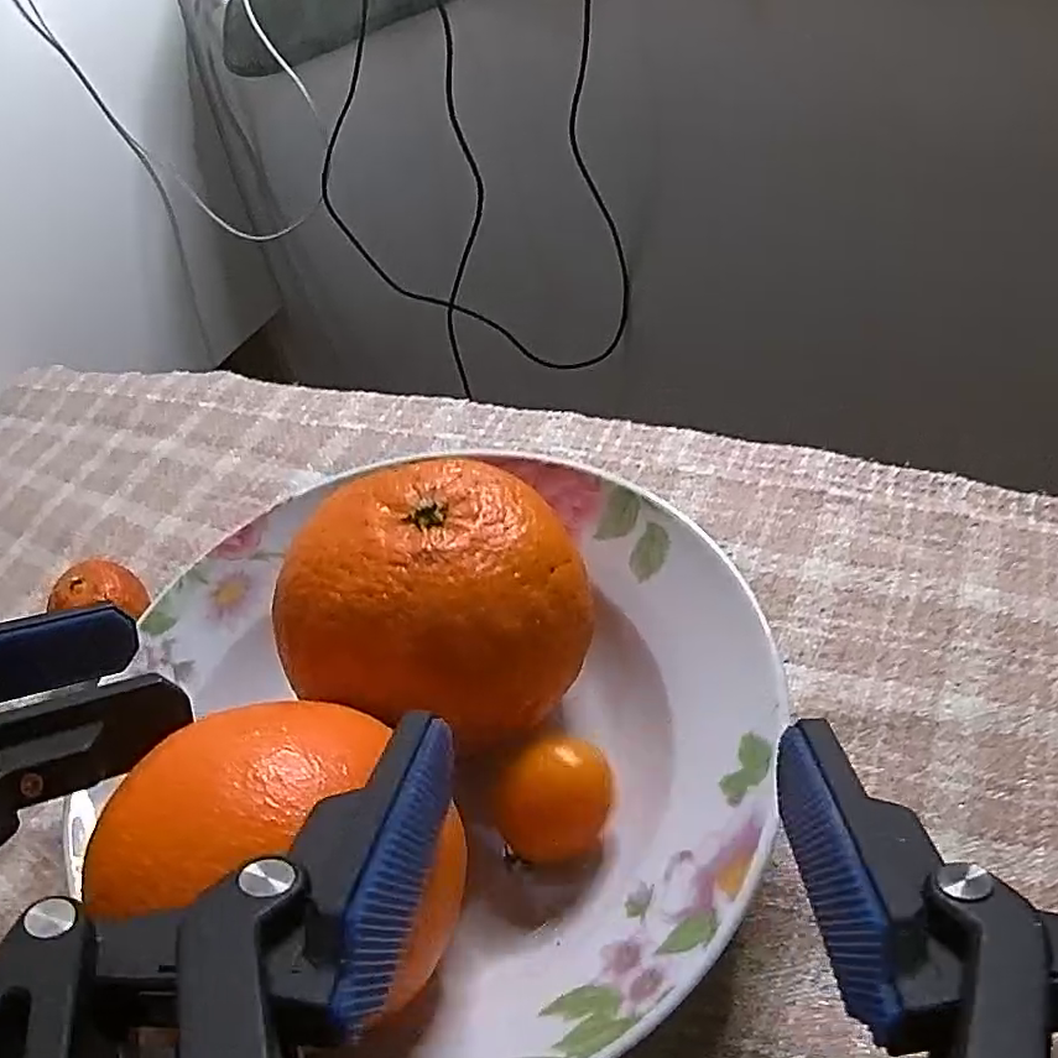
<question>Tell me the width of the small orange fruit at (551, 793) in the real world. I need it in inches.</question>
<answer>It measures about 1.0 in.</answer>
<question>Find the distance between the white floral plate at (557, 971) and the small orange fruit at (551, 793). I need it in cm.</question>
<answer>Estimated: 3.6 cm.</answer>
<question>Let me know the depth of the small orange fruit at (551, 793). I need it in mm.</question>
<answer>Approximately 147 mm.</answer>
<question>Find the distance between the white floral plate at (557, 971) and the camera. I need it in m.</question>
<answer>It's about 0.129 m away.</answer>
